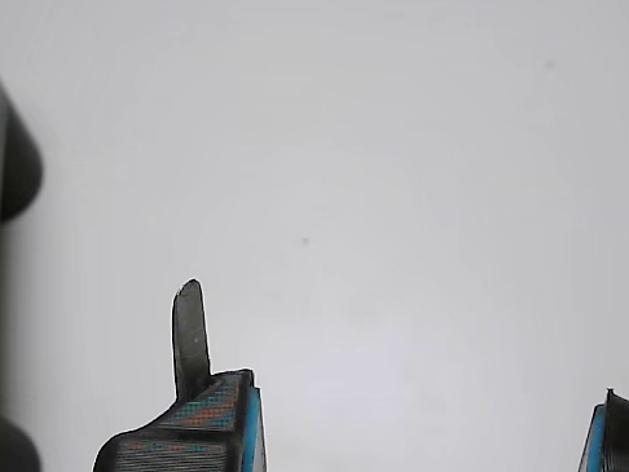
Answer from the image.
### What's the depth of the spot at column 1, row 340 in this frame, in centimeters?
29.4 cm

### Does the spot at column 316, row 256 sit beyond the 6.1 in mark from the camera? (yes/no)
Yes

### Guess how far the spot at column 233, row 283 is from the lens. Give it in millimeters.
298 mm

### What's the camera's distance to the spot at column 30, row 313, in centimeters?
29.7 cm

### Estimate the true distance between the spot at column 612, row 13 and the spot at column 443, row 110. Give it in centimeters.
8.9 cm

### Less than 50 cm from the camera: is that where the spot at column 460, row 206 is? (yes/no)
Yes

